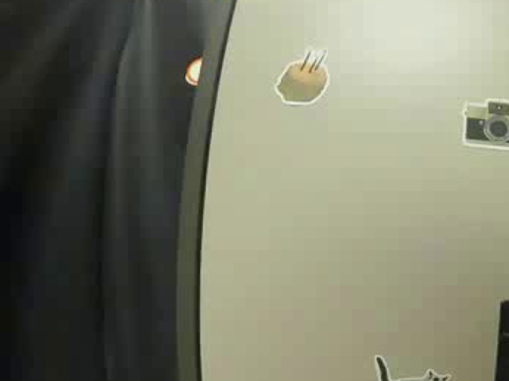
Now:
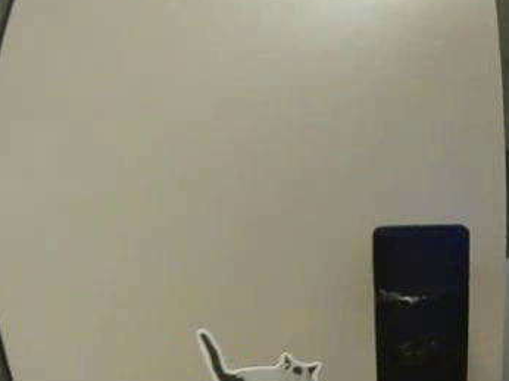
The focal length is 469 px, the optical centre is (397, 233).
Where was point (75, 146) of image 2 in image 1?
[291, 231]
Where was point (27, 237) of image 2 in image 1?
[240, 288]
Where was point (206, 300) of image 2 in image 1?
[383, 336]
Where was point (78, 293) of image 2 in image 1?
[284, 329]
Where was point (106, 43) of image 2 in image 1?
[314, 161]
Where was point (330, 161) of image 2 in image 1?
[468, 258]
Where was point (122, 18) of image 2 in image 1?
[325, 145]
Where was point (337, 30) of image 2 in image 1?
[475, 178]
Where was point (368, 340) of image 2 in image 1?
[480, 362]
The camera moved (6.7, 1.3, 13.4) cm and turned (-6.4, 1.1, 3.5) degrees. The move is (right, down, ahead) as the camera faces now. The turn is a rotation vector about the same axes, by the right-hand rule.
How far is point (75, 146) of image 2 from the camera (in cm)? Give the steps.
Same point in image 1: (291, 231)
Lens distortion: too large to triangulate
Depth ≈ 17.3 cm
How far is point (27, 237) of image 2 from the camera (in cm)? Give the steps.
Same point in image 1: (240, 288)
Lens distortion: too large to triangulate
Depth ≈ 17.6 cm
